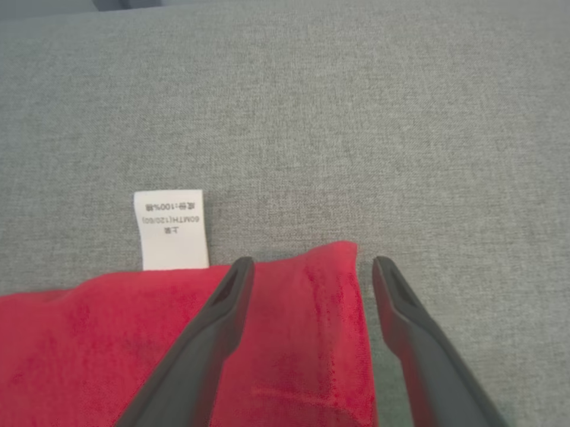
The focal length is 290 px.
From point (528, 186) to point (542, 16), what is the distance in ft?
0.377

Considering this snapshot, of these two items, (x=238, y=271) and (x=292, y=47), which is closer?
(x=238, y=271)

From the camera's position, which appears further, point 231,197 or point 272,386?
point 231,197

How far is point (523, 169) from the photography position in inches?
5.03

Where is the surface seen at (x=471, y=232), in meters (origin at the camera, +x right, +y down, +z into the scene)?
(0.080, 0.008, 0.119)

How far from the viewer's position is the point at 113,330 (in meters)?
0.108

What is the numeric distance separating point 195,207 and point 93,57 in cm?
11.2

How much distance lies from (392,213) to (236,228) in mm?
67

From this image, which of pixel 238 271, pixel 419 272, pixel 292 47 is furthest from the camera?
pixel 292 47

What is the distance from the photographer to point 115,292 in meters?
0.113

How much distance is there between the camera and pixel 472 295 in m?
0.112

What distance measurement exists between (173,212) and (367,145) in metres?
0.088

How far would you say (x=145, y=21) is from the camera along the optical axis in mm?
171

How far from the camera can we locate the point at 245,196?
12.9cm

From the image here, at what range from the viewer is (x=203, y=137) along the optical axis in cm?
14.0

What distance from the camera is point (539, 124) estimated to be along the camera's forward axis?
0.442 feet

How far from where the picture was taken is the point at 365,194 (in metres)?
0.127

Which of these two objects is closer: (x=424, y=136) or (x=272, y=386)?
(x=272, y=386)

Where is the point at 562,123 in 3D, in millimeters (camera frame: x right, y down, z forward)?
(137, -46, 135)

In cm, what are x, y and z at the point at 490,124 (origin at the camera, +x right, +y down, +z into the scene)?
(9.9, -4.3, 13.6)

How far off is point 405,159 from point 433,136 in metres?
0.019

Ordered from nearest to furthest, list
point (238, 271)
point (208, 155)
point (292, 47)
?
1. point (238, 271)
2. point (208, 155)
3. point (292, 47)

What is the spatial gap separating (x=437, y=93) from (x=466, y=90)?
0.050ft
